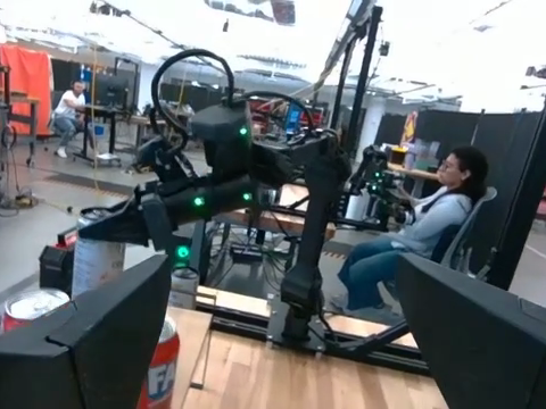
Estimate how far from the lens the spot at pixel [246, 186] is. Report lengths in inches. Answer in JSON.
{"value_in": 17.7}
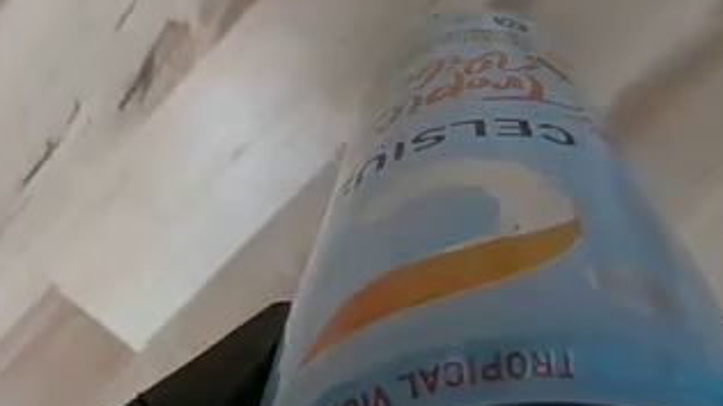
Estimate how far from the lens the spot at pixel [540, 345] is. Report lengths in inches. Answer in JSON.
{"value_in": 2.5}
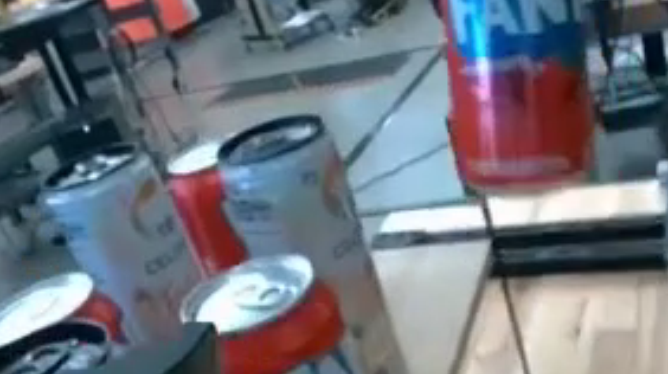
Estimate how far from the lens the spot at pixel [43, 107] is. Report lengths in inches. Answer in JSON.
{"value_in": 150.6}
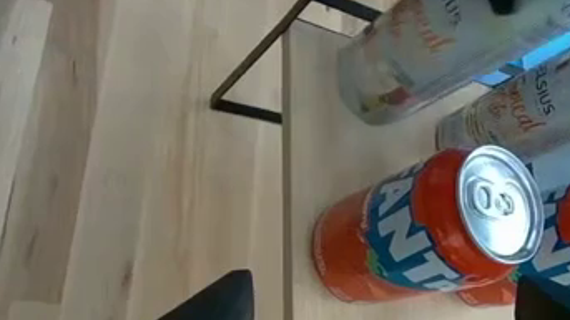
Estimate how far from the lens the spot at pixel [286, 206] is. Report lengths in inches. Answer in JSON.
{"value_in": 12.8}
